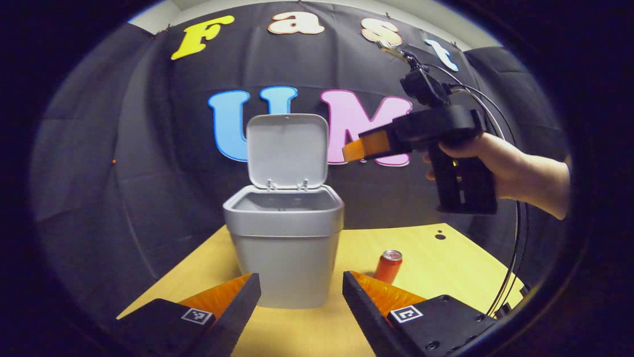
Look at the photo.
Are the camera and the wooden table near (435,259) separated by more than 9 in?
yep
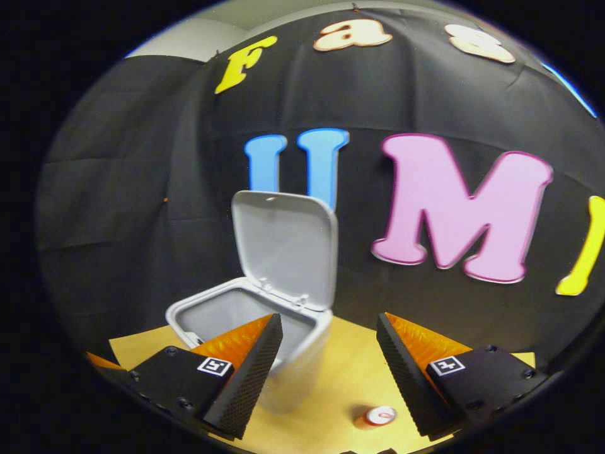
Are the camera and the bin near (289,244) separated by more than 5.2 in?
yep
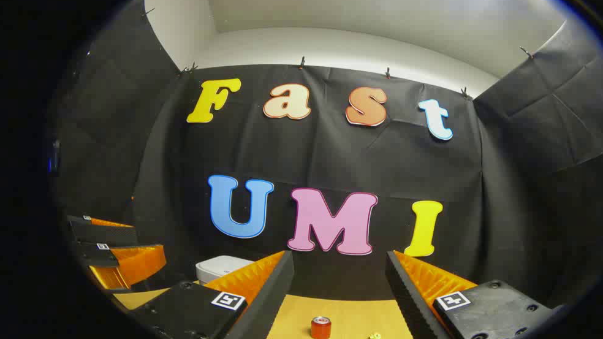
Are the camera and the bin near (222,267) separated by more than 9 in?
yep
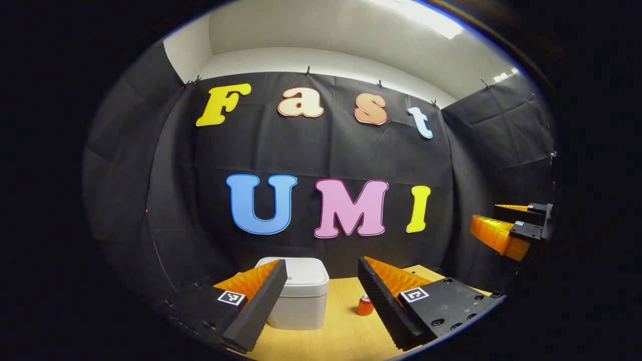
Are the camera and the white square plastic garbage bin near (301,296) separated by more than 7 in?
yep
